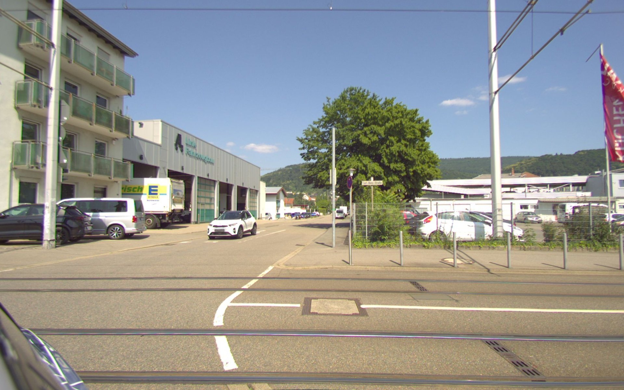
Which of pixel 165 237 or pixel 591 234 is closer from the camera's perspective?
pixel 591 234

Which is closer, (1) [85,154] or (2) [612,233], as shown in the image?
(2) [612,233]

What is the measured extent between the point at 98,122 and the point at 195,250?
36.2ft

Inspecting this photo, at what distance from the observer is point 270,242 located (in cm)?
1593

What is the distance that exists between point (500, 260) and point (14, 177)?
20.0 m

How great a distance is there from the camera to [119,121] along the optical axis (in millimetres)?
20011

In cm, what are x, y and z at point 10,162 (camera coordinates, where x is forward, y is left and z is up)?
(1466, 1342, 136)

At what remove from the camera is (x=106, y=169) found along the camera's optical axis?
1882 centimetres

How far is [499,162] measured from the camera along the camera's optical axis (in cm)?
1158

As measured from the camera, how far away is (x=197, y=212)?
33.4 meters

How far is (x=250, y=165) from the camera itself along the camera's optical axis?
49785 millimetres

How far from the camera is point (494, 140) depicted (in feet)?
38.2

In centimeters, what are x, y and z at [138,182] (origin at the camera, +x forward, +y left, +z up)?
(2337, 1214, 79)

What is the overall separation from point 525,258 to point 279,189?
61.6m

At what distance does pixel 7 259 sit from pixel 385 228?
1207 cm

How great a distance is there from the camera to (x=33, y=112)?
15480mm

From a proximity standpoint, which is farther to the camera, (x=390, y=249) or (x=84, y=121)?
(x=84, y=121)

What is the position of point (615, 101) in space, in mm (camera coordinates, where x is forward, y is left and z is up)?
(12001, -11422, 3311)

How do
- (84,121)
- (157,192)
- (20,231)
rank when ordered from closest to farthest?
(20,231) < (84,121) < (157,192)

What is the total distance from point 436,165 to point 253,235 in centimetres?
1837

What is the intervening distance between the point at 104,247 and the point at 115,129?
9.58 meters

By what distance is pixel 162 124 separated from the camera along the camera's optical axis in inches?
1065

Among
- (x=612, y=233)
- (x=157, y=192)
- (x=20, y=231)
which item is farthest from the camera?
(x=157, y=192)
